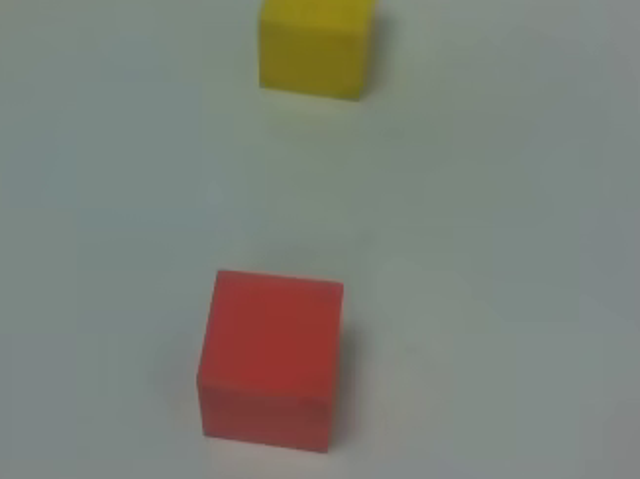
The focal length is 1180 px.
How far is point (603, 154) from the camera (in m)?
0.443
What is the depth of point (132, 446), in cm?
37.8
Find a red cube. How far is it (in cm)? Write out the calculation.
Location: (273, 360)
Opposite edges: (260, 441), (279, 276)
Size in the image = √((279 − 260)² + (441 − 276)²) = 166 px
Physical size ≈ 5.2 cm
Distance = focal length × physical size ÷ size in the image = 1180 × 5.2 ÷ 166 = 37.0 cm
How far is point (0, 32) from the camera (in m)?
0.499
